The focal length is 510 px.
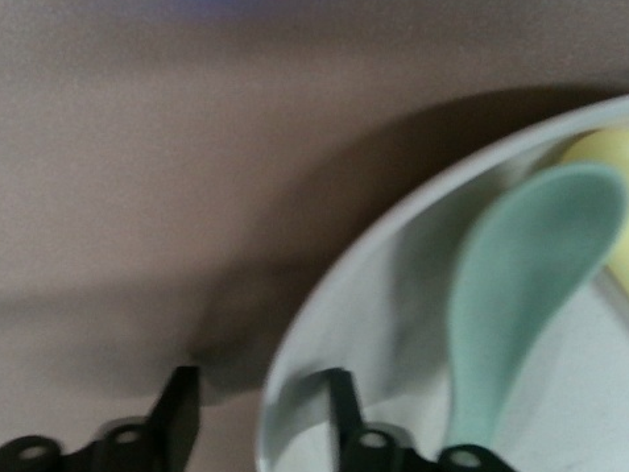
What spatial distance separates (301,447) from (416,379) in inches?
1.65

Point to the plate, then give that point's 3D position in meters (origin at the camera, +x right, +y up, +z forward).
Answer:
[394, 298], at (0.022, -0.018, 0.145)

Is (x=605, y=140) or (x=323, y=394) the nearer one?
(x=605, y=140)

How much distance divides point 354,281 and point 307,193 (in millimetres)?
26

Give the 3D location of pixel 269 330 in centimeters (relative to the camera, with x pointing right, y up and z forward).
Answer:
(-1.3, -2.8, 15.2)

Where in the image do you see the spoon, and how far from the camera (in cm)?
[526,284], 12.9 cm

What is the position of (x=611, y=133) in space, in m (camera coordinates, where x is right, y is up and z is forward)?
(0.067, 0.023, 0.117)

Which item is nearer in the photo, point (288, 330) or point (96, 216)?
point (96, 216)

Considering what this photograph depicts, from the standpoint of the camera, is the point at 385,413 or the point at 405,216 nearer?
the point at 405,216

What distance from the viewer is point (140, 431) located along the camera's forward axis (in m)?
0.119

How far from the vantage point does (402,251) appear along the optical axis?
0.137m

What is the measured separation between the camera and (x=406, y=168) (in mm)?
131

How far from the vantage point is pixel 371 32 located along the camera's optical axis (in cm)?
11.3

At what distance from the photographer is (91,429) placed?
6.48 inches

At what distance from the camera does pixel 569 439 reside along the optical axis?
186 mm

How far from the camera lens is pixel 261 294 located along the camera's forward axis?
0.145 meters

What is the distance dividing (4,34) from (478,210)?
118mm

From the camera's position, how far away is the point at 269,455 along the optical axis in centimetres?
14.4
